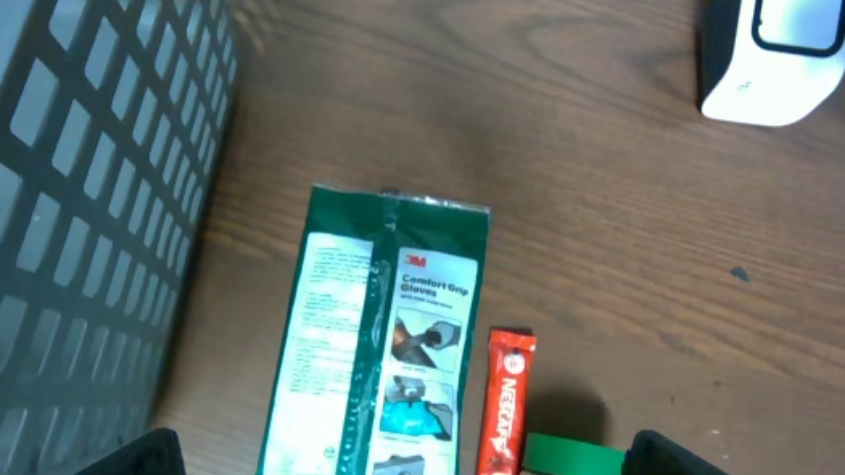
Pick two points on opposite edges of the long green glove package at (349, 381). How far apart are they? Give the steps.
Actual size ≈ 12.8 cm
Edges: (278, 373), (460, 394)
Apparent size = sqrt((460 - 278)^2 + (394 - 373)^2) = 183 px
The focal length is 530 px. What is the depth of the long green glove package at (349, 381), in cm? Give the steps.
Distance = focal length * actual size / apparent size = 530 * 12.8 / 183 = 37.1 cm
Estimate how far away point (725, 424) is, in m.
0.382
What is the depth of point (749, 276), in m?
0.412
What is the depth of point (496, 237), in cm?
40.8
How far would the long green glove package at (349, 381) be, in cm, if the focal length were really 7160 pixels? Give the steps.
Distance = focal length * actual size / apparent size = 7160 * 12.8 / 183 = 500.8 cm
